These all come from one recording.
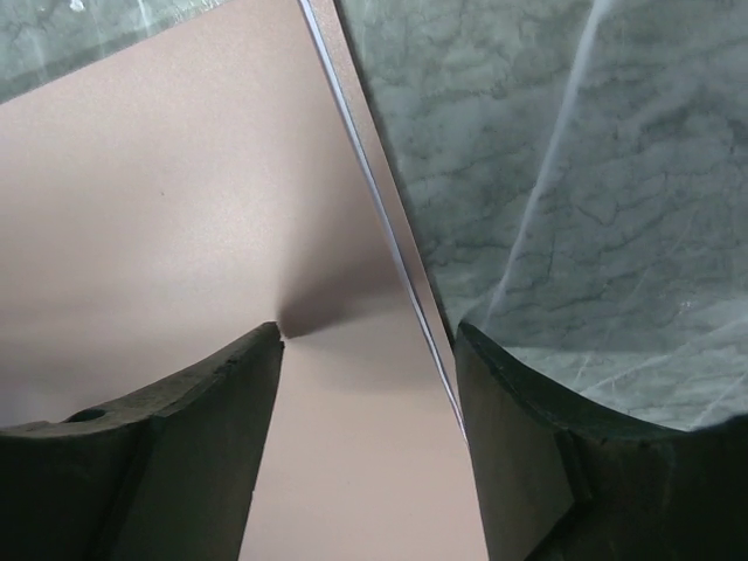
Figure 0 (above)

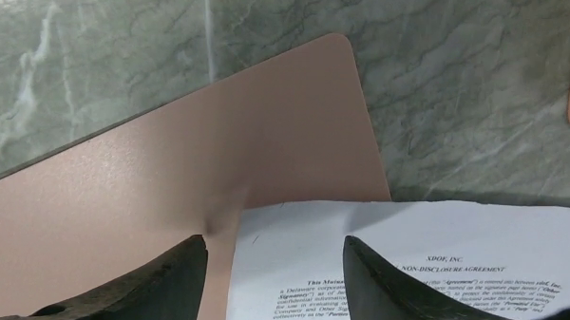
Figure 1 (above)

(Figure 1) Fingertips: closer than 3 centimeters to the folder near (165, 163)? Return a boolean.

false

